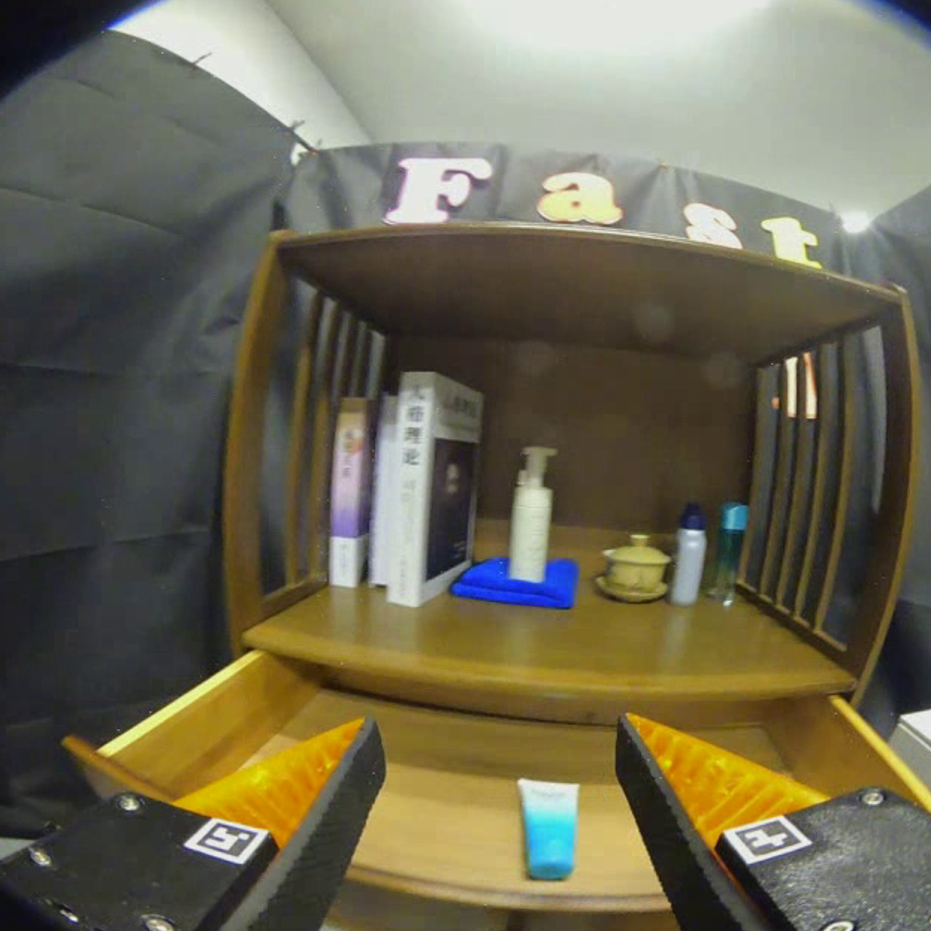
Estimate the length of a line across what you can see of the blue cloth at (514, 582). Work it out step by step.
Actual size ≈ 14.1 cm
Edges: (455, 581), (576, 584)
Size in pixels = √((576 − 455)² + (584 − 581)²) = 121 px
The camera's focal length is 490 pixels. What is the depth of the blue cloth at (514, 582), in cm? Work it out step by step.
Distance from the camera = focal length × actual size / size in pixels = 490 × 14.1 / 121 = 57.1 cm
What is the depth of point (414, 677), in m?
0.351
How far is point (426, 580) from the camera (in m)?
0.514
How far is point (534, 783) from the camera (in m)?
0.343
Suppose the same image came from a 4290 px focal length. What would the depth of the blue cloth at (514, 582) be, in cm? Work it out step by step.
Distance from the camera = focal length × actual size / size in pixels = 4290 × 14.1 / 121 = 499.9 cm
